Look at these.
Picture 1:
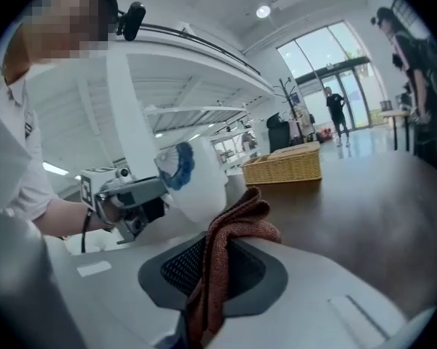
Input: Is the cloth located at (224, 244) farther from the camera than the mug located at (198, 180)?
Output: no
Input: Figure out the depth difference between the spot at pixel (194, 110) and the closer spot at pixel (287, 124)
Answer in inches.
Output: 8.2in
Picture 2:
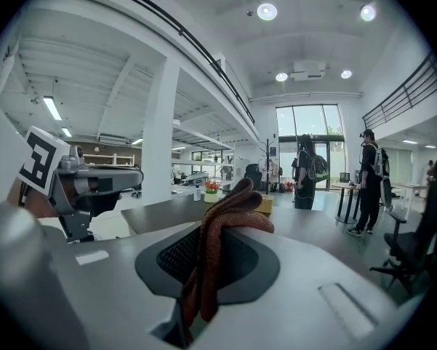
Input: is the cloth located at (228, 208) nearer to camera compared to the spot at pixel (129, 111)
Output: yes
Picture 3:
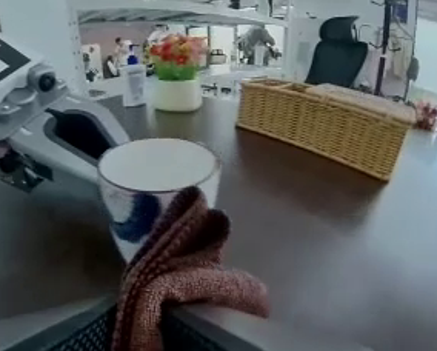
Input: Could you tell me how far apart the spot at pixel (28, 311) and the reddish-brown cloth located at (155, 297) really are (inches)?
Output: 4.9in
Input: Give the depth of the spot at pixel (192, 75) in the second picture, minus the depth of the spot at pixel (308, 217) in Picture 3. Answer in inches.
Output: 36.2in
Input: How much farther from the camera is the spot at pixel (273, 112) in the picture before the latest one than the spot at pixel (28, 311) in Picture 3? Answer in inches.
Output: 184.5in
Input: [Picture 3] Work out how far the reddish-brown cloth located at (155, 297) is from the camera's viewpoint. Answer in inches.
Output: 3.3in
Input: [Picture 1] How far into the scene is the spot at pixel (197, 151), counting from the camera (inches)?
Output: 4.5in
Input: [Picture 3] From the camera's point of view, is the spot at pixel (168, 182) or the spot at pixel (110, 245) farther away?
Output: the spot at pixel (110, 245)
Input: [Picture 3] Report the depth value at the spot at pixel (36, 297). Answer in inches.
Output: 5.0in
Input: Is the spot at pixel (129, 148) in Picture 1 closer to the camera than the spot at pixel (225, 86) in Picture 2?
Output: yes
